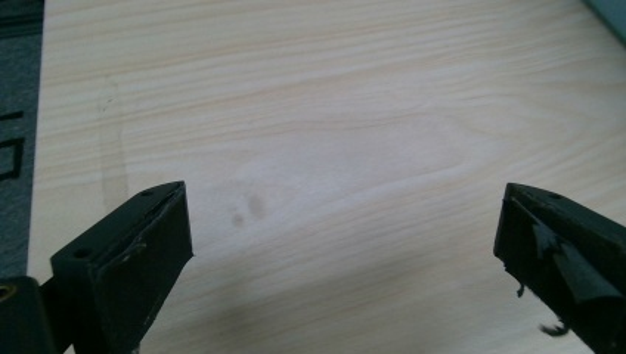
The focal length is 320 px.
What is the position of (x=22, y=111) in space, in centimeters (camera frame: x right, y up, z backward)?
(-81.0, 18.4, -88.7)

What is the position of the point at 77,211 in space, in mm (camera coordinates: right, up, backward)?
(-92, -13, -124)

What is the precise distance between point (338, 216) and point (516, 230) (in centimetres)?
6.2

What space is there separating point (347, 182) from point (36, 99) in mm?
1131

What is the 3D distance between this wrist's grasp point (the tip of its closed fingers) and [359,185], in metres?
0.022

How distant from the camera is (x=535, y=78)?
0.524 ft

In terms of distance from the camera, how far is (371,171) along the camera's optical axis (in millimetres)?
136

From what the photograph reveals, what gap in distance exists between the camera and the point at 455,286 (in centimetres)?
11.8

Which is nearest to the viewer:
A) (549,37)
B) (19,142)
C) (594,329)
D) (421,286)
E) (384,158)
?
(594,329)

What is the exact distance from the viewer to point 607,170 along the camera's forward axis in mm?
140

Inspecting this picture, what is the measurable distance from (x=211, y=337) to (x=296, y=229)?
0.047 meters

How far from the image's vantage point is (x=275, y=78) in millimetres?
154

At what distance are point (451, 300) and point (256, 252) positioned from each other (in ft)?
0.241

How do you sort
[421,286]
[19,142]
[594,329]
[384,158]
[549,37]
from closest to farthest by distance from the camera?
[594,329] → [421,286] → [384,158] → [549,37] → [19,142]

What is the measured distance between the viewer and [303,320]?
11.1cm

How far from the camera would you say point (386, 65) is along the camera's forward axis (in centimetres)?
16.0

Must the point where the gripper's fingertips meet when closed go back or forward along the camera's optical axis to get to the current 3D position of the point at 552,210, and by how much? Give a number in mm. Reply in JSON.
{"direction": "back", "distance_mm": 42}

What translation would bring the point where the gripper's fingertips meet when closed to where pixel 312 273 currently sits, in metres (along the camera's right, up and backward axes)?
(-0.010, -0.028, -0.004)

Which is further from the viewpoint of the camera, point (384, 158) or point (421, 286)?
point (384, 158)

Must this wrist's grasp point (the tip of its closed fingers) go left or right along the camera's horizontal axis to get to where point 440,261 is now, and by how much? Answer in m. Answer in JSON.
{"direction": "right", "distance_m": 0.039}

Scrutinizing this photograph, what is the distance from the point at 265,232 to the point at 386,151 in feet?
0.204

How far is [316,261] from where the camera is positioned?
0.120 m

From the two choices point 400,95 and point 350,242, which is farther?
point 400,95

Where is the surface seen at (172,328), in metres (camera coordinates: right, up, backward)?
(-0.048, -0.052, -0.109)

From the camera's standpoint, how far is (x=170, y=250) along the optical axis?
8.0cm

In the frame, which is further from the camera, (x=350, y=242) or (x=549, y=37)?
(x=549, y=37)

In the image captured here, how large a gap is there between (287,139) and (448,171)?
71 millimetres
